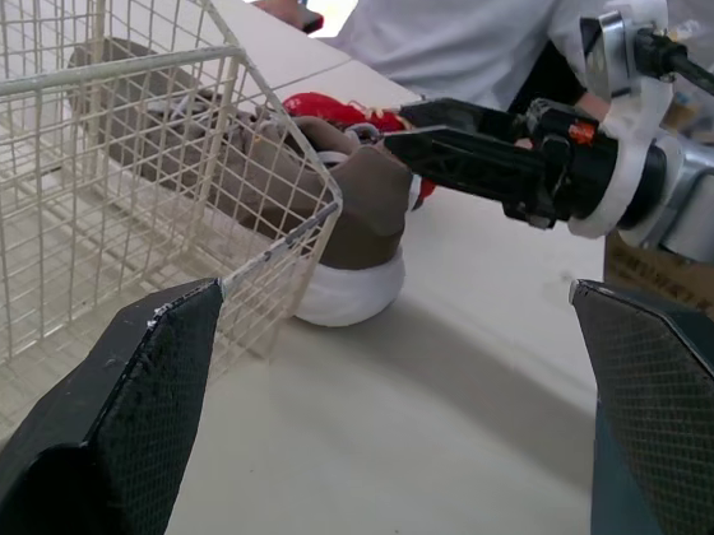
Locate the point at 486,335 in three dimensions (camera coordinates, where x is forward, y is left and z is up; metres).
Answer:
(0.360, -0.092, -0.048)

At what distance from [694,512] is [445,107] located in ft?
0.83

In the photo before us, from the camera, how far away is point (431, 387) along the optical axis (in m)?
0.30

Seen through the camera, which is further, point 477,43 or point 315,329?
point 477,43

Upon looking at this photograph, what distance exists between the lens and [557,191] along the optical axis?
241 millimetres

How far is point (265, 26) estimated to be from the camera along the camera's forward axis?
2.246ft

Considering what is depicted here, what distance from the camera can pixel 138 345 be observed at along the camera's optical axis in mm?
67

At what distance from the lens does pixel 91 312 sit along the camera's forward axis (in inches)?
10.05

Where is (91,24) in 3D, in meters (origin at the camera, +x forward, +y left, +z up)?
(0.242, 0.131, 0.120)

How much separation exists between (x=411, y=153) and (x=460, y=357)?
15.5 cm

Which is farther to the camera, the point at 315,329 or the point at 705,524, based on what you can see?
the point at 315,329

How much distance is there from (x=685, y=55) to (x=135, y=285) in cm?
28.6

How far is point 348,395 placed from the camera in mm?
276

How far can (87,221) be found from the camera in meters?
0.29

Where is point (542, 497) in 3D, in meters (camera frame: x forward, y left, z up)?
(0.273, -0.100, -0.124)

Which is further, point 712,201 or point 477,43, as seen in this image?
point 477,43

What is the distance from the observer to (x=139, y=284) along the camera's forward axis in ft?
0.91

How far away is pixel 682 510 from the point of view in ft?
0.23

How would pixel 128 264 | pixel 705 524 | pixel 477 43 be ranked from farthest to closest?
1. pixel 477 43
2. pixel 128 264
3. pixel 705 524

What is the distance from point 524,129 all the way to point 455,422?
0.549 ft

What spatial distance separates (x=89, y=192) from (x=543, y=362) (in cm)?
32.2

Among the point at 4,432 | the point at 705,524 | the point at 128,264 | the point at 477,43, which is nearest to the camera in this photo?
the point at 705,524

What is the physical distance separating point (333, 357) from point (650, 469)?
0.733 feet
